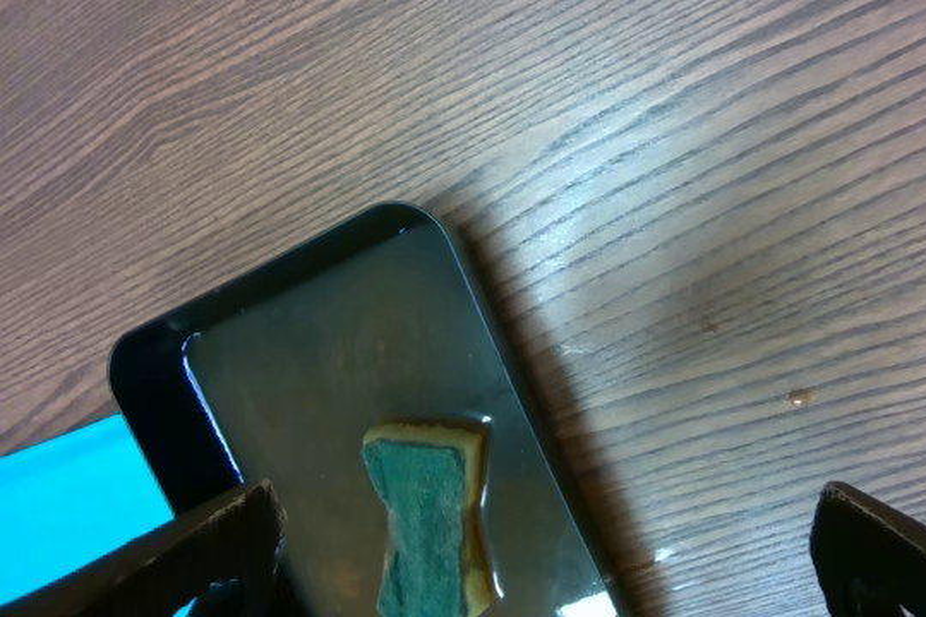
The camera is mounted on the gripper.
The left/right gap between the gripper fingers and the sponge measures 0.054 metres left.
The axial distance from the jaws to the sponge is 0.127 metres.
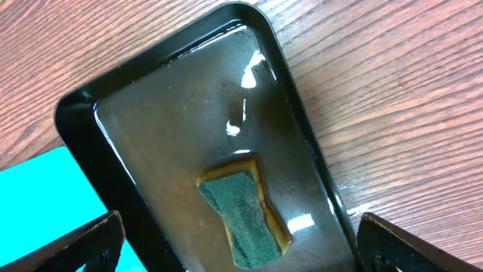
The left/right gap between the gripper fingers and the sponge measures 0.008 metres left.
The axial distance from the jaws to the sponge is 0.094 metres.
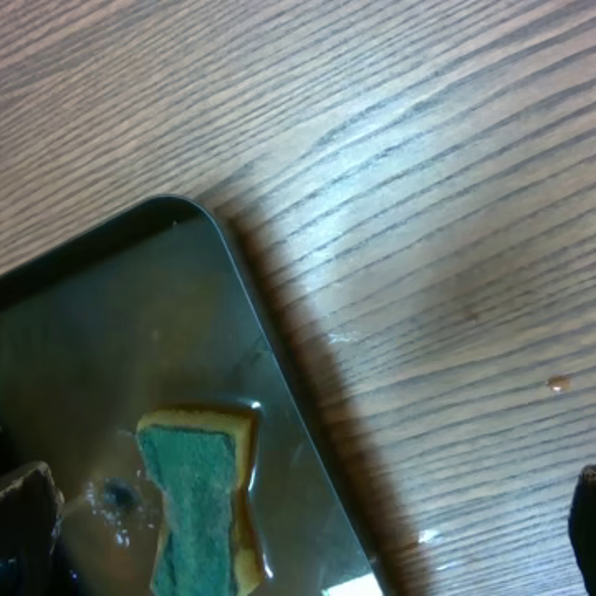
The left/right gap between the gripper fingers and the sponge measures 0.054 metres left.
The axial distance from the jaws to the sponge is 0.127 metres.
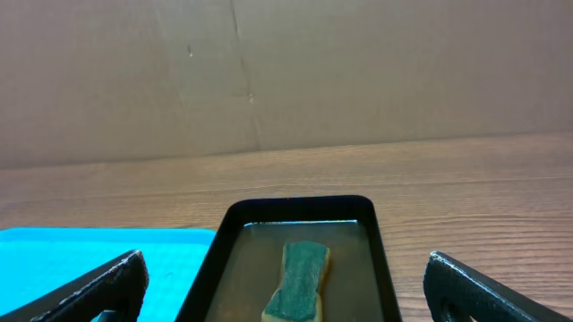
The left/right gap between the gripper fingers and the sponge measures 0.010 metres right.
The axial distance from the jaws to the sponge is 0.110 metres.
